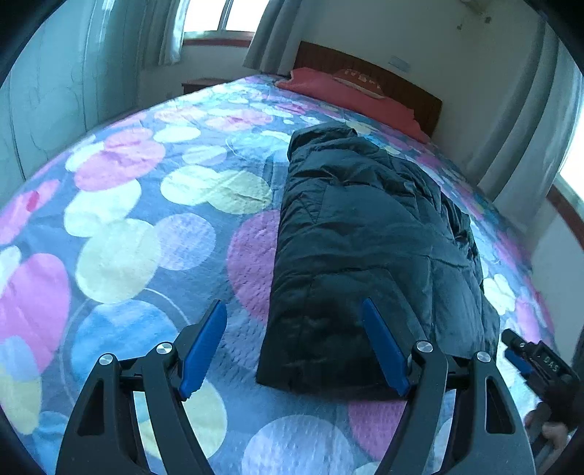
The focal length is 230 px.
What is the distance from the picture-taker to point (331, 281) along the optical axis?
0.14 m

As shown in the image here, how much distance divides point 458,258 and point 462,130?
1525 mm

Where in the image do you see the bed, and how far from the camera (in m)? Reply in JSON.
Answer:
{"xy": [120, 237], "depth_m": 0.186}

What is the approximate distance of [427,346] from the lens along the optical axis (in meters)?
0.07

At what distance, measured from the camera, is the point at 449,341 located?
0.346 ft

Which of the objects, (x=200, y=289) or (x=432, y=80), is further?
(x=432, y=80)

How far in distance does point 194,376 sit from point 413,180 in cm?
27.3

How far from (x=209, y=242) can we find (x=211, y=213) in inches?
1.78

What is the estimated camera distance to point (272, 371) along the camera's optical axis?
0.394 feet

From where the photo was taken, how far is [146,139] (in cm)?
33.1

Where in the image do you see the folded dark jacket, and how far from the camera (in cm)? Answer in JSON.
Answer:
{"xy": [368, 255], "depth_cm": 14.3}

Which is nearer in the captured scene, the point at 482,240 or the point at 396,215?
the point at 396,215

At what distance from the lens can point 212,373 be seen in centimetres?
14.4

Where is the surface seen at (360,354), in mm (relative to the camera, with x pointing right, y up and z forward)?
(36, -59, 106)

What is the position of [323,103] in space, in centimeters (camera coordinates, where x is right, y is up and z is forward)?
(16.1, 75.3, 101.3)

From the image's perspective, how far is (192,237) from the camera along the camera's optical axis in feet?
0.72

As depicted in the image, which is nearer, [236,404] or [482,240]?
[236,404]

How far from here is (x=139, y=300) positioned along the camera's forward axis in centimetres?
15.8

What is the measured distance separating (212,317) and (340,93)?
1383 mm
